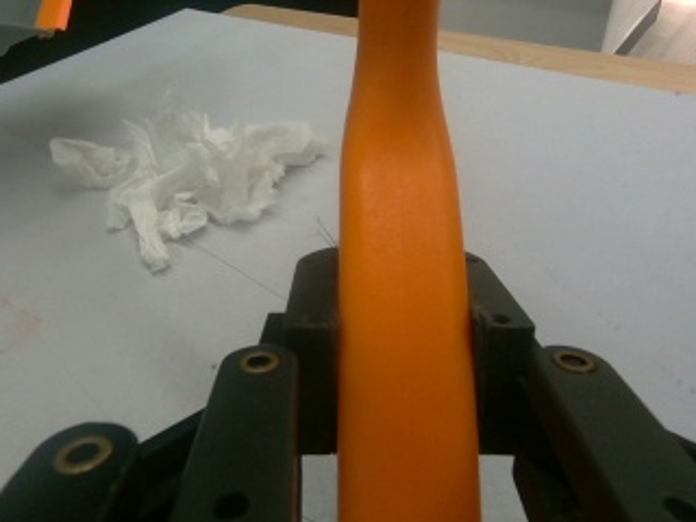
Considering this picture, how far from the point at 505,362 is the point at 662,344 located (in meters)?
0.16

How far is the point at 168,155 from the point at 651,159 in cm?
29.7

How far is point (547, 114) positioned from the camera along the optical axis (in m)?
0.34

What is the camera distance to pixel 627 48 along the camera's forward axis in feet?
5.92

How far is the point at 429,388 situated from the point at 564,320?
0.16m

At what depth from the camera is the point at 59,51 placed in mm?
564

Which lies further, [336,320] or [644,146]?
[644,146]

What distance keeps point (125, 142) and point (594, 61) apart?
0.42 meters

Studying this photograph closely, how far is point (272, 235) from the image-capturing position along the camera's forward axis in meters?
0.28

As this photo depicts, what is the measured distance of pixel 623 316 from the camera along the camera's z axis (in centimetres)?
20.9

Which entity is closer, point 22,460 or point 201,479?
point 201,479

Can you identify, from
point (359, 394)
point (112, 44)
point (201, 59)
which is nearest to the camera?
point (359, 394)

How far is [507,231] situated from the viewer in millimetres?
256

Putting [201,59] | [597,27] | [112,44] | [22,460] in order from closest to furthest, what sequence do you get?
1. [22,460]
2. [201,59]
3. [112,44]
4. [597,27]

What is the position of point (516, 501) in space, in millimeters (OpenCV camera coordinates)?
(58, 82, 161)

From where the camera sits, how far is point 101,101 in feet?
1.46

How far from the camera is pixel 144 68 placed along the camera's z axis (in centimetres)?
49.2

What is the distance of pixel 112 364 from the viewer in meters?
0.22

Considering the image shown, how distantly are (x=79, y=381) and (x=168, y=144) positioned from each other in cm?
15.0

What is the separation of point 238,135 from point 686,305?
0.821ft

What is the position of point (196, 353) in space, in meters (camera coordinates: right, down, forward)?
(-0.071, 0.043, 0.220)

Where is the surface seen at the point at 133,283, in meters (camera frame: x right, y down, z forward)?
(-0.118, 0.013, 0.259)

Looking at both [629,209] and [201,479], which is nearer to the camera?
[201,479]
